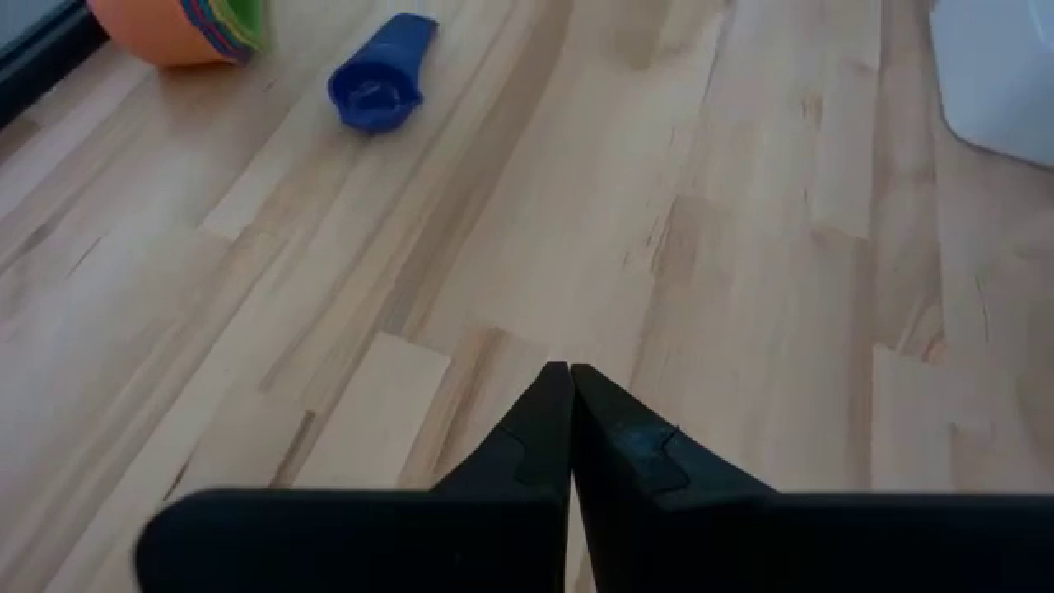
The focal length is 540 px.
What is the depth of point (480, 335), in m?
0.291
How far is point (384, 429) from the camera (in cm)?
26.2
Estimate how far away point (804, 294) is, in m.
0.333
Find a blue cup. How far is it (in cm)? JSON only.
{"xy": [374, 93], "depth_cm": 34.1}
